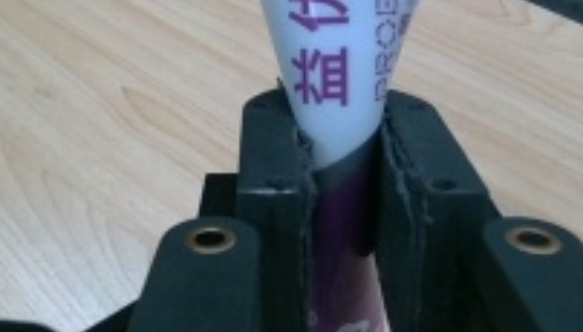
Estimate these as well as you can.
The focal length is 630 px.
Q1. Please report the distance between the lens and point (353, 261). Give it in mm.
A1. I'd say 98 millimeters.

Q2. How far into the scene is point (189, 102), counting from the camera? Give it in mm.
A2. I'd say 299 millimeters.

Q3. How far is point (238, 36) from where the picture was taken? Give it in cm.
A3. Around 32.5 centimeters.

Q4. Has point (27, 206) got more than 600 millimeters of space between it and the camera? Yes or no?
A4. no

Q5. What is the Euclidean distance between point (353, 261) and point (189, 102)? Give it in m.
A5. Somewhere around 0.214 meters.

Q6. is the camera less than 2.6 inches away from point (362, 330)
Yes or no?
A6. no

